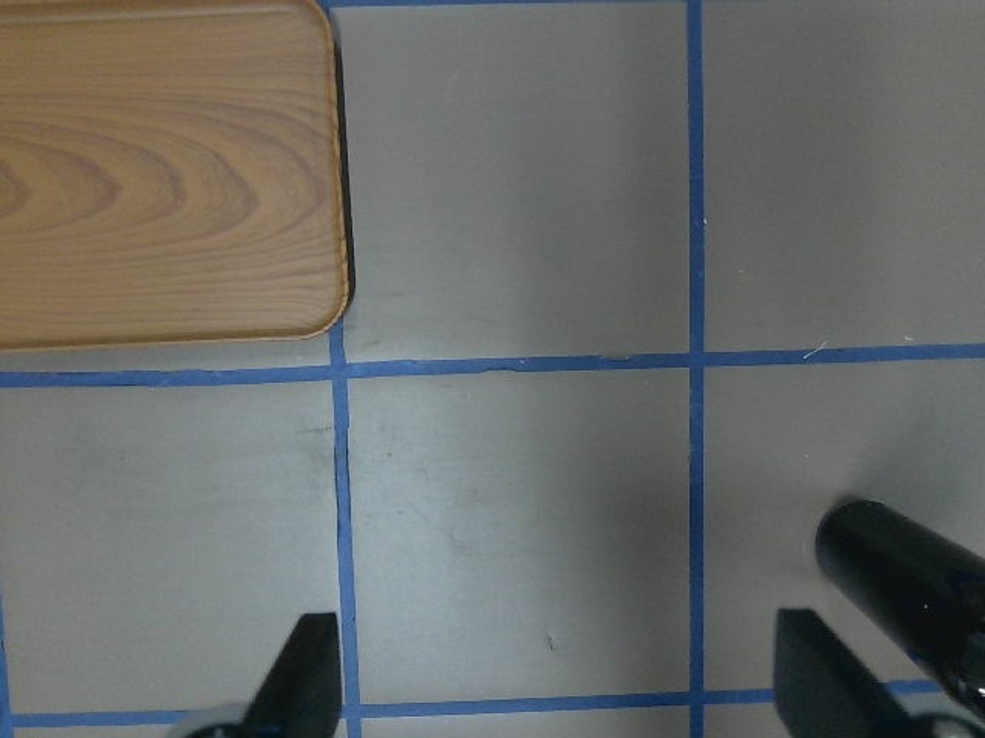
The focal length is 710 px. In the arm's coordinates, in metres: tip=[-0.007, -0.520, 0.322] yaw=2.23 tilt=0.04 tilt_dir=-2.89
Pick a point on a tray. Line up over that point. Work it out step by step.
Tray: at (173, 157)
Going straight down, the gripper lands at: (508, 422)
Gap right in the image ≈ -0.217 m
Gap up in the image ≈ 0.176 m
Image right, in the arm's axes = (cos(yaw), sin(yaw)) = (cos(2.23), sin(2.23)) = (-0.612, 0.790)
Image up, in the arm's axes = (-sin(yaw), cos(yaw)) = (-0.790, -0.612)
Move = gap right × image right + gap up × image up = -0.217 × (-0.612, 0.790) + 0.176 × (-0.790, -0.612) = (-0.006, -0.279) m
New position = tip + move = (-0.007, -0.520) + (-0.006, -0.279) = (-0.013, -0.799) m
Distance to move = √((-0.006)² + (-0.279)²) = 0.279 m
Lined up before the move (within 0.02 m)? 0.279 ≥ 0.02, so no
